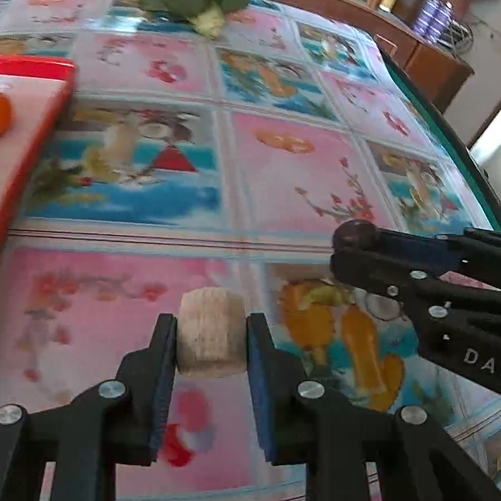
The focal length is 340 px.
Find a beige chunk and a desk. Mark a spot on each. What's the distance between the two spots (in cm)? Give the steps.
Beige chunk: at (210, 338), depth ~ 10.3 cm
Desk: at (270, 164), depth ~ 25.5 cm
Gap in the image plane ~ 9.8 cm
Depth gap = 25.5 - 10.3 = 15.2 cm
Straight-line distance = sqrt(gap in the image plane**2 + depth gap**2) = sqrt(9.8**2 + 15.2**2) = 18.1 cm
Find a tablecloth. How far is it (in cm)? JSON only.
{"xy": [298, 186], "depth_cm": 24.9}
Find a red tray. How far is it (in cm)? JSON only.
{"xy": [2, 220], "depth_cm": 15.4}
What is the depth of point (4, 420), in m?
0.06
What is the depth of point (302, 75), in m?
0.37
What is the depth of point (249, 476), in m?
0.13
